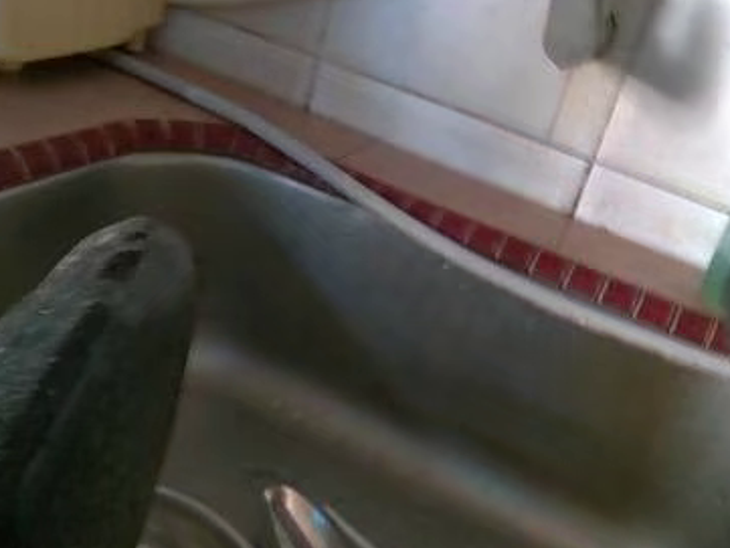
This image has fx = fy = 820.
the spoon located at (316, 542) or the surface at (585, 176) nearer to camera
Closer: the spoon located at (316, 542)
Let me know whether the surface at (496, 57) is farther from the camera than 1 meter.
no
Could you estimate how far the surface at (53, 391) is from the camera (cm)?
Its depth is about 6.5 centimeters.
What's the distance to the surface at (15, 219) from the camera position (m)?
About 0.393 meters.
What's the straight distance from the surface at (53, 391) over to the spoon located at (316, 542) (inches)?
14.6 inches or so.
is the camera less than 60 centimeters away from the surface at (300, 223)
yes
